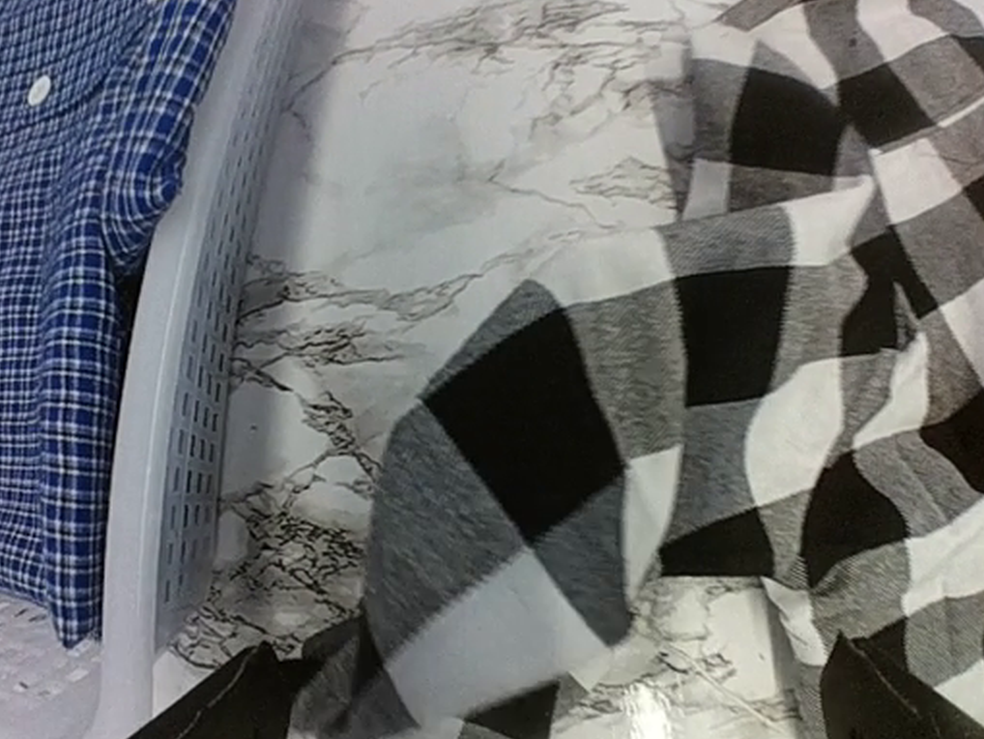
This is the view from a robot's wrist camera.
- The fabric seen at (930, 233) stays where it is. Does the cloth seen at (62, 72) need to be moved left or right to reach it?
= right
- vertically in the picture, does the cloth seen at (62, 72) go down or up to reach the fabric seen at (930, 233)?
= down
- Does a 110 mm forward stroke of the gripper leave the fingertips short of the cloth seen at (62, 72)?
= Yes.
